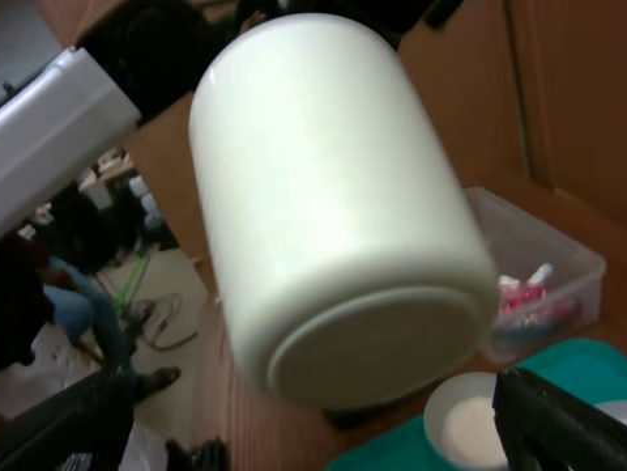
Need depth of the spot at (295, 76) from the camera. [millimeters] Looks like 97mm.
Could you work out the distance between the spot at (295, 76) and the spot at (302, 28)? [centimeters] Best guess: 1.6cm.
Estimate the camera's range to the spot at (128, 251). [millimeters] I'd estimate 3895mm.
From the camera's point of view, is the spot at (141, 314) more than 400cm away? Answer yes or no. No.
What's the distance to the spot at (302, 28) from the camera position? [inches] 4.1in from the camera.
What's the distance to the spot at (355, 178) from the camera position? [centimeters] 8.4cm from the camera.
